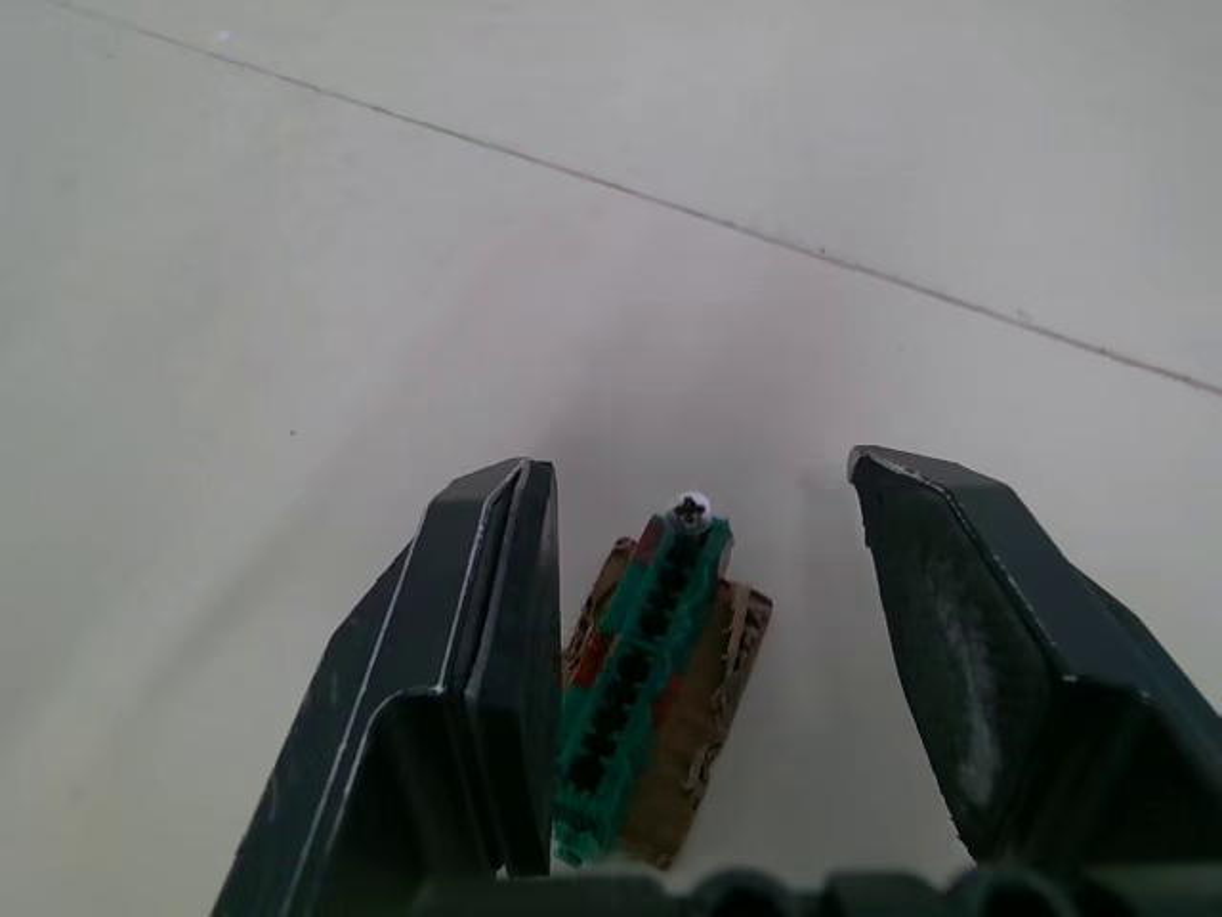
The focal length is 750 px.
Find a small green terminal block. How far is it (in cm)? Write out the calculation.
Pixel: (638, 654)
Endpoints: (582, 658), (670, 694)
Span in the image = √((670 − 582)² + (694 − 658)²) = 95 px
Actual span ≈ 1.2 cm
Distance from the camera = focal length × actual span / span in the image = 750 × 1.2 / 95 = 9.5 cm
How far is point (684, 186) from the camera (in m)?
0.160
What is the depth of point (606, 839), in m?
0.088
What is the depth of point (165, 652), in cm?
11.2
